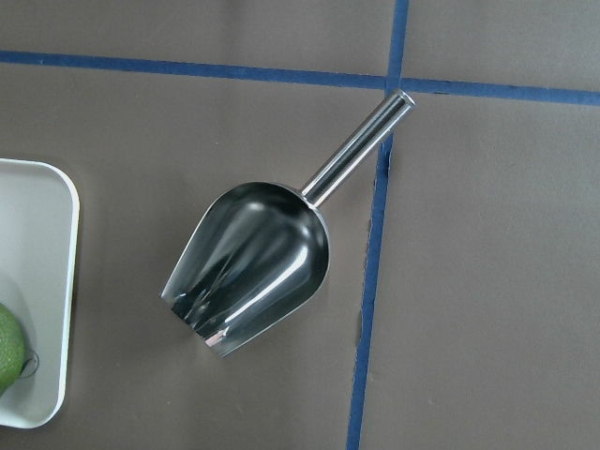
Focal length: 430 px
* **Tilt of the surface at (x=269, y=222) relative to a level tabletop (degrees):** 9
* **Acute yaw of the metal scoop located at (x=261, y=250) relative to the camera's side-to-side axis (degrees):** 46
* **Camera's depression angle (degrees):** 83
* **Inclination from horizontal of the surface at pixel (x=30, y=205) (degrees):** 1
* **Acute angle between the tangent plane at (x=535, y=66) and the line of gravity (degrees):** 90
